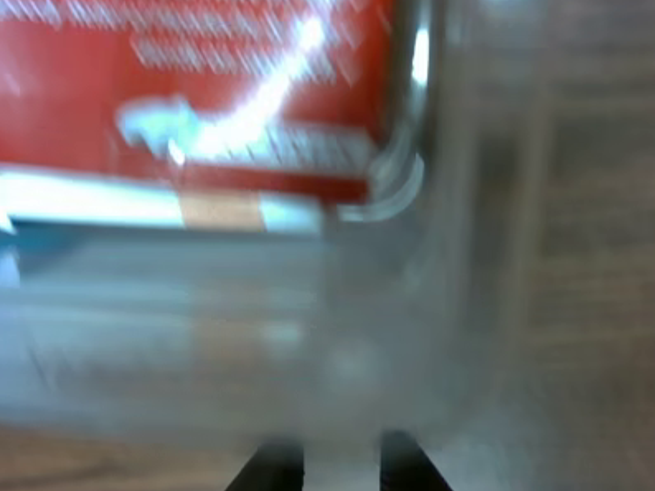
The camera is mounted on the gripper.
end effector tip to the red Panadol box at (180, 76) distance:
8 centimetres
